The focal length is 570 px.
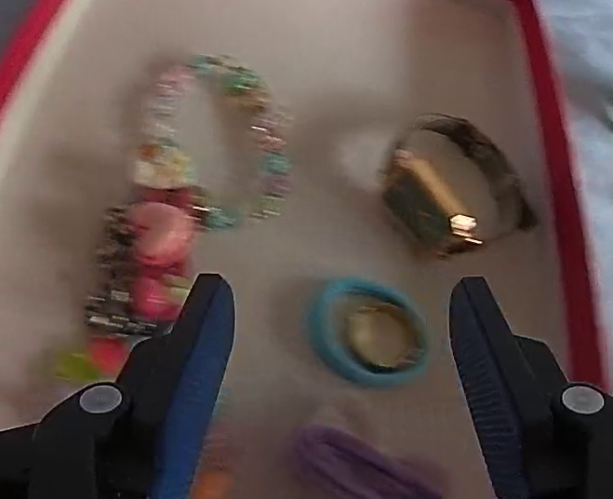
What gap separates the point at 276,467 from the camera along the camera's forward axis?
162 mm

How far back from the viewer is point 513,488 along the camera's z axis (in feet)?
0.238

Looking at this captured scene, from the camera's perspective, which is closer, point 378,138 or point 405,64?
point 378,138

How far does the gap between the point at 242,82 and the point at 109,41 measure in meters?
0.058

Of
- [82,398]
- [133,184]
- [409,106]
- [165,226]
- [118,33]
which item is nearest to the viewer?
[82,398]

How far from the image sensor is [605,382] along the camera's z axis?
0.559 ft

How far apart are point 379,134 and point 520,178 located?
0.209 feet

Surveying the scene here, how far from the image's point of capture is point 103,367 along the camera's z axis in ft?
0.528

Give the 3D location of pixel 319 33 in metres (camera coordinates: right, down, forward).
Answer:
(0.005, -0.095, 0.243)

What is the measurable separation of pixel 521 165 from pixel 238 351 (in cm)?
14.4

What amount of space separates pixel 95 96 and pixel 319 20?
0.108 meters

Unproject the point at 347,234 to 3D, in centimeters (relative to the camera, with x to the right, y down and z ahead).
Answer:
(1.4, -0.5, 20.3)

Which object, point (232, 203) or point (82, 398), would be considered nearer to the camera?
point (82, 398)

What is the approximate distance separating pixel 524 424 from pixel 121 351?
123mm

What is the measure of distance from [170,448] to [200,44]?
0.186 metres

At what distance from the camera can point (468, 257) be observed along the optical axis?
0.209m

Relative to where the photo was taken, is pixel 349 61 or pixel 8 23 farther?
pixel 349 61

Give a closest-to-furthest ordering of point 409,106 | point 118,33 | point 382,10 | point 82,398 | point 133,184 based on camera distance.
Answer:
point 82,398, point 133,184, point 118,33, point 409,106, point 382,10

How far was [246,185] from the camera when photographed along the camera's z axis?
20.1 cm

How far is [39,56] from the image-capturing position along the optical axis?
189mm

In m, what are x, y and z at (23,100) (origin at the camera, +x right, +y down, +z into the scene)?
(-0.104, -0.050, 0.186)

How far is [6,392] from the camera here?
0.150 meters

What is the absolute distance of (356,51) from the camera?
0.800ft
